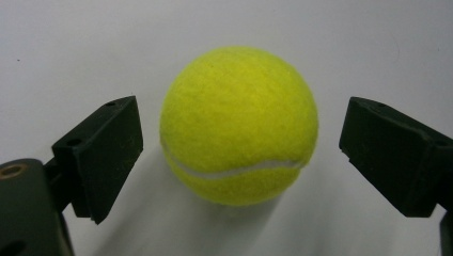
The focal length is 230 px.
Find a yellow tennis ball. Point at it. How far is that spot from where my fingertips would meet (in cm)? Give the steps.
Where the fingertips would meet: at (236, 117), depth ≈ 10.8 cm
Yellow tennis ball: at (237, 123), depth ≈ 7.1 cm
Ahead = object depth - fingertip depth = 7.1 - 10.8 = -3.7 cm
Right of the fingertips ≈ -0.1 cm
Down from the fingertips ≈ 0.3 cm
Distance = sqrt(ahead^2 + right^2 + down^2) = sqrt((-3.7)^2 + (-0.1)^2 + 0.3^2) = 3.7 cm
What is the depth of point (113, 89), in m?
0.137
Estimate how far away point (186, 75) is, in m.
0.083
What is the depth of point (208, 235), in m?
0.111
